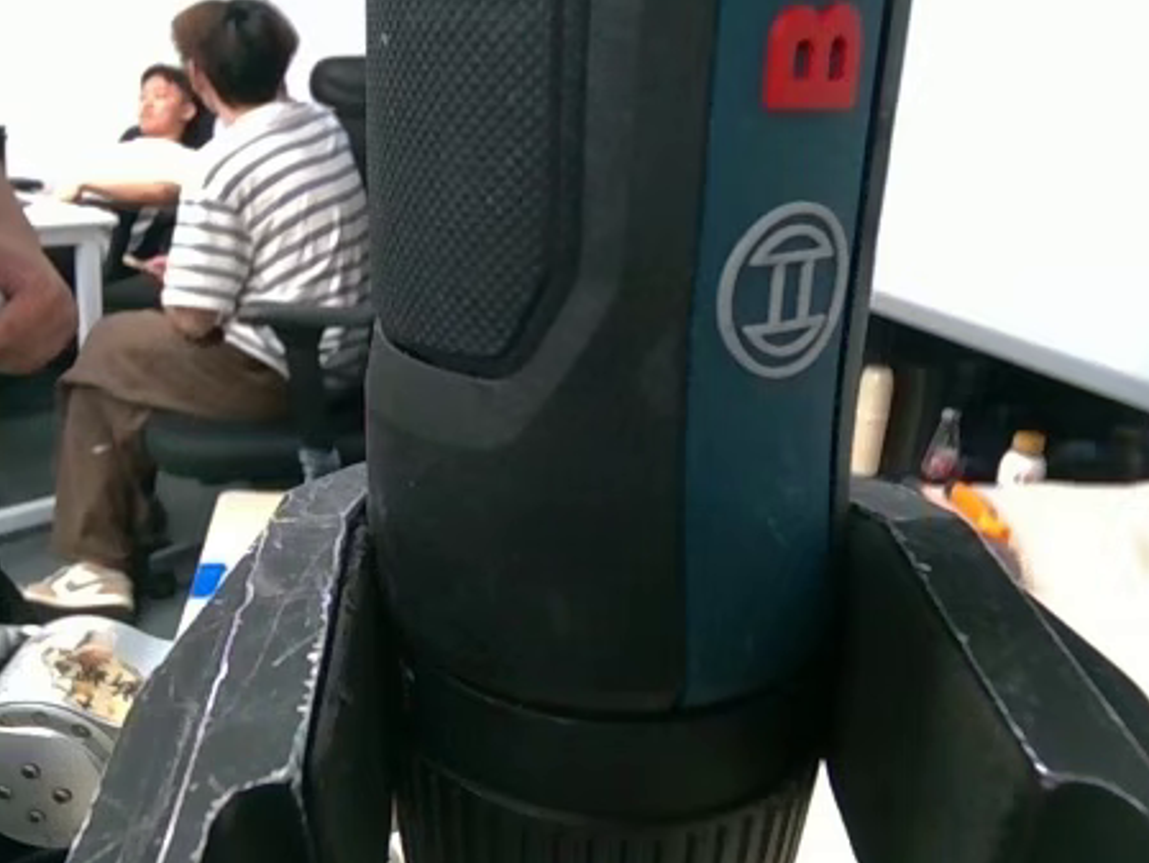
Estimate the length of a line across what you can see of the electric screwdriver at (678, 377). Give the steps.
Real size ~ 3.4 cm
Endpoints: (369, 377), (855, 377)
Size in the image = 855 - 369 = 486 px
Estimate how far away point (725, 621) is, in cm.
7.1
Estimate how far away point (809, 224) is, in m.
0.064
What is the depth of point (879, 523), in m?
0.077
